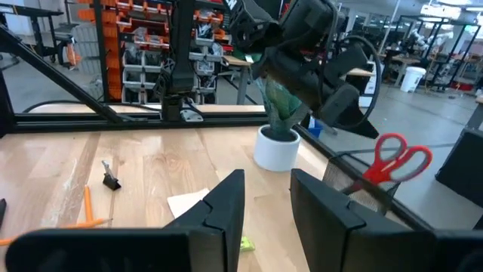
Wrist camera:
Imagine arms parked at each side of the frame. Which arm, right or left, would need to stretch less to reach the red-handled scissors?
A. left
B. right
B
Is the red-handled scissors inside a full-height crop that spans from the image's left edge to the gripper?
A. yes
B. no
B
